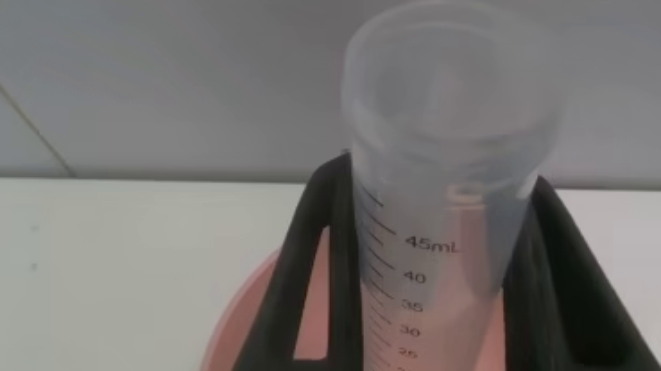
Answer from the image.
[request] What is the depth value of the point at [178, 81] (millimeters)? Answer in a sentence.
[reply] The range from the camera to the point at [178, 81] is 282 mm.
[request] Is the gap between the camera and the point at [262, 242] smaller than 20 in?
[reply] yes
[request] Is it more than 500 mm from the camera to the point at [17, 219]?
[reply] no
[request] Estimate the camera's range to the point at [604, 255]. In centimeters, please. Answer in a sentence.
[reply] The distance from the camera to the point at [604, 255] is 28.0 cm.
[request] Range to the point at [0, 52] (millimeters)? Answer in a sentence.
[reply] The point at [0, 52] sits 284 mm from the camera.
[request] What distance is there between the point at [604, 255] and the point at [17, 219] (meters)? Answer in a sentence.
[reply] A string stretched from the point at [604, 255] to the point at [17, 219] would measure 0.324 m.
